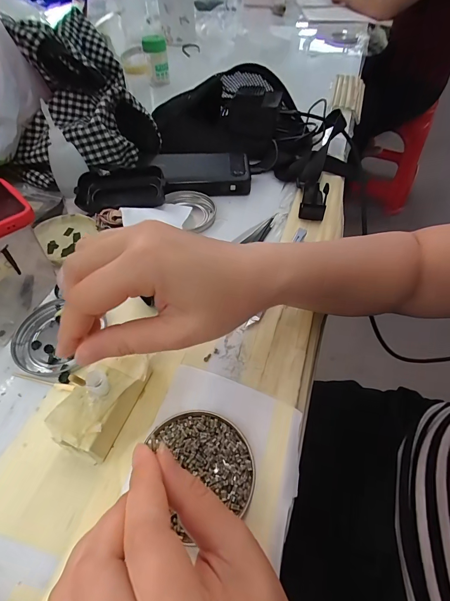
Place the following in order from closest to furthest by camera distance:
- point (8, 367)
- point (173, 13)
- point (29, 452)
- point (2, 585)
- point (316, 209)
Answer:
point (2, 585)
point (29, 452)
point (8, 367)
point (316, 209)
point (173, 13)

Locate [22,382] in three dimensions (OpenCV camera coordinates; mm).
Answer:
(-169, 68, 261)

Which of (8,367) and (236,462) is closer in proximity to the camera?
(236,462)

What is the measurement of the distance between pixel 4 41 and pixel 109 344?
0.42m

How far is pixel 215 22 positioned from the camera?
95.5cm

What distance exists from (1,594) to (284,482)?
181 millimetres

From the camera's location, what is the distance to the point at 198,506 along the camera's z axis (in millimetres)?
146

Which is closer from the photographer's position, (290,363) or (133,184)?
(290,363)

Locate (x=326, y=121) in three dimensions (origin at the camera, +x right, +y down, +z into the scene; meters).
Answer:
(0.163, -0.286, 0.502)

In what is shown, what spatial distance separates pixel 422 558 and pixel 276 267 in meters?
0.27

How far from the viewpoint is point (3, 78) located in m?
0.36

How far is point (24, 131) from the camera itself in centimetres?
42.5

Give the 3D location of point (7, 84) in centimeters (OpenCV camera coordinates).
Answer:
(-25.5, -25.3, 36.8)

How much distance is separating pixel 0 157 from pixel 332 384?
21.39 inches

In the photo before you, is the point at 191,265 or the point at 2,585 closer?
the point at 191,265

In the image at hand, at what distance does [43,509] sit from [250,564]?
0.15 metres

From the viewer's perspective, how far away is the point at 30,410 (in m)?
0.25

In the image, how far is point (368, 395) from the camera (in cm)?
47.2

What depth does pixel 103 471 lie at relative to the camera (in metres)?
0.22

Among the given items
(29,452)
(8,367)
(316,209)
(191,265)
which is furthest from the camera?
(316,209)

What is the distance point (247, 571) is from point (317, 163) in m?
0.46

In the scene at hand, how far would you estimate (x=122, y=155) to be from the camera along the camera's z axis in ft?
1.41

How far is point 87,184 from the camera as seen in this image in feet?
1.33
